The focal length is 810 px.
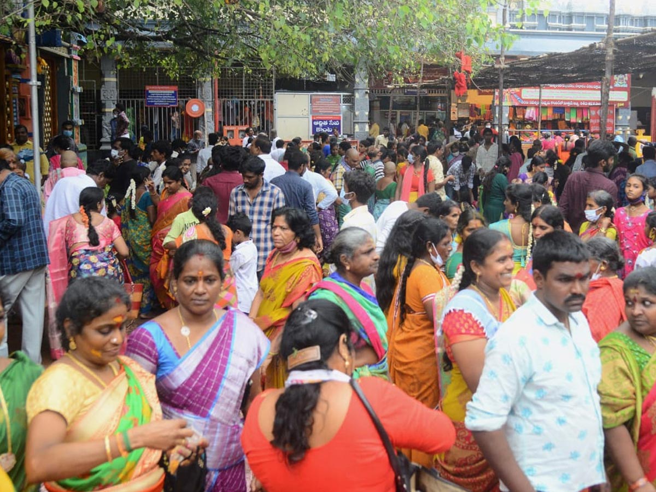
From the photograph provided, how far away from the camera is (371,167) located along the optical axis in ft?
38.3

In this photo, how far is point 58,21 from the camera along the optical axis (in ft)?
28.4

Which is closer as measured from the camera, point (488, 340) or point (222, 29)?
point (488, 340)

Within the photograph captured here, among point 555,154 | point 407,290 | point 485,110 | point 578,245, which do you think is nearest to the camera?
point 578,245

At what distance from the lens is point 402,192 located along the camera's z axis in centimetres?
1004

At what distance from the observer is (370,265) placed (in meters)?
4.21

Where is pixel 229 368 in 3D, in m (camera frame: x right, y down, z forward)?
(-0.39, 0.49, 3.24)

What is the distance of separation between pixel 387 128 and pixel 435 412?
2044 centimetres

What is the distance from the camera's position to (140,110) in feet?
79.7

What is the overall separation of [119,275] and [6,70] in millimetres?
6964

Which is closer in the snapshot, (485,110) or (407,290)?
(407,290)

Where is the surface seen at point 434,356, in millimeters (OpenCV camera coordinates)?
(577, 594, 4391)

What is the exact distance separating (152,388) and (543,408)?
138 cm

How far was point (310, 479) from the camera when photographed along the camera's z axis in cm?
244

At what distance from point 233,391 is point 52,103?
1430 centimetres

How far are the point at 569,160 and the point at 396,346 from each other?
31.5ft

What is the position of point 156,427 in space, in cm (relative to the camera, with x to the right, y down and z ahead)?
(-55, 58, 261)

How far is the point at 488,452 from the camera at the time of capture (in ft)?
9.05

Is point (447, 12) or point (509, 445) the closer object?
point (509, 445)

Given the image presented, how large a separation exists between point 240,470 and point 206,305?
0.72 metres

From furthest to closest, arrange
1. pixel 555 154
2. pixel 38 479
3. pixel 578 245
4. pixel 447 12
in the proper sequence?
pixel 555 154 → pixel 447 12 → pixel 578 245 → pixel 38 479

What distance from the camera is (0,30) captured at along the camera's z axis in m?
7.12

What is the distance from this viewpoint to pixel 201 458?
2.98 meters
